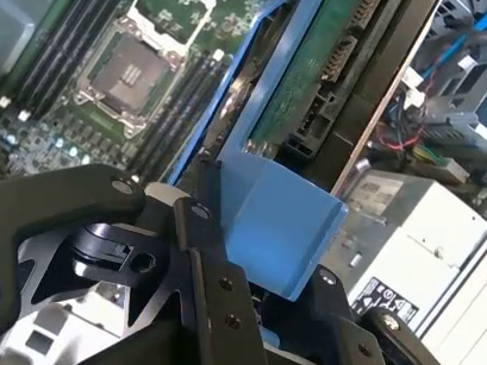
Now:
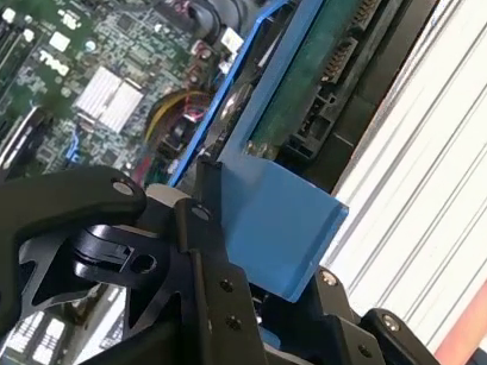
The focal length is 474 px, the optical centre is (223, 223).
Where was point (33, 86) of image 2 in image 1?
hidden
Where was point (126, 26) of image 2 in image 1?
hidden
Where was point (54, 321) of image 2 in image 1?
hidden
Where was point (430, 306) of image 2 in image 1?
out of view
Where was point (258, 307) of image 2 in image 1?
moved
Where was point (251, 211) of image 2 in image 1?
moved
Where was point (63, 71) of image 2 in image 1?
hidden
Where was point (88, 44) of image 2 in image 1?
hidden
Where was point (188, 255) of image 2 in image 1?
on the gripper
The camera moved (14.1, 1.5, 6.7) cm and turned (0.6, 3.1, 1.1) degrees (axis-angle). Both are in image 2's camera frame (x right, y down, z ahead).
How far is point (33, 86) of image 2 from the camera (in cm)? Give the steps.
In image 1: hidden, so can't triangulate
Depth ≈ 40.6 cm
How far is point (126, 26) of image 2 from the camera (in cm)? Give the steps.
In image 1: hidden, so can't triangulate
Depth ≈ 41.1 cm
